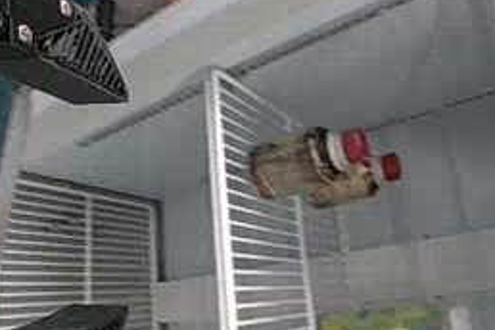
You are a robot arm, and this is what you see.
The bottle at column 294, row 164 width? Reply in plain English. The bottle at column 294, row 164 is roughly 5.7 cm across.
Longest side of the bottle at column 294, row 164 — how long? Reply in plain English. The maximum extent of the bottle at column 294, row 164 is roughly 12.8 cm.
